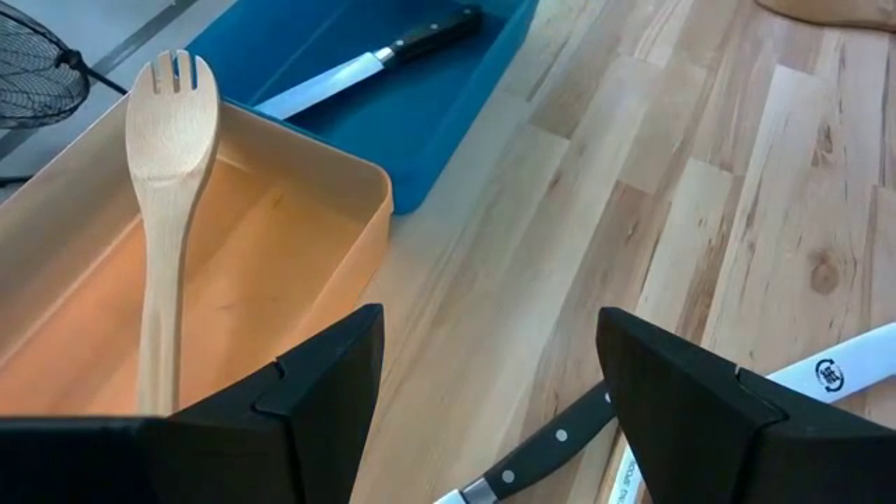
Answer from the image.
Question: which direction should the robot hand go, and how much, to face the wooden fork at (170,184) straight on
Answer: Left by 17.4 cm, up by 0.6 cm

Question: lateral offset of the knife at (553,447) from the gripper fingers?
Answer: Right by 4.4 cm

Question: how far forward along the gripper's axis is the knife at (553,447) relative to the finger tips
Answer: Roughly 9.6 cm

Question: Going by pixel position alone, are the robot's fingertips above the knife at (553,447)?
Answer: Yes

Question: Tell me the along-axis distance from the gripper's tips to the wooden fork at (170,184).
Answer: Roughly 16.3 cm

